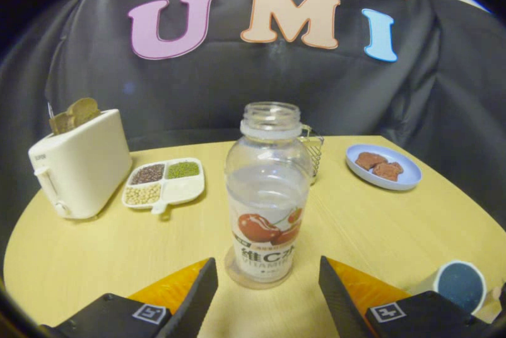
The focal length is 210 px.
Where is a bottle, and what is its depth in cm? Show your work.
Position in the image: (268, 200)
Edges: (228, 195), (308, 195)
Size in pixels = 308 - 228 = 80 px
True size ~ 5.2 cm
Distance = focal length * true size / size in pixels = 210 * 5.2 / 80 = 13.7 cm
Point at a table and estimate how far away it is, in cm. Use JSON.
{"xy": [370, 225], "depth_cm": 29.2}
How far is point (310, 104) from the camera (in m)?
0.646
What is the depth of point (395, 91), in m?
0.668
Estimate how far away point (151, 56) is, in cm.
41.4
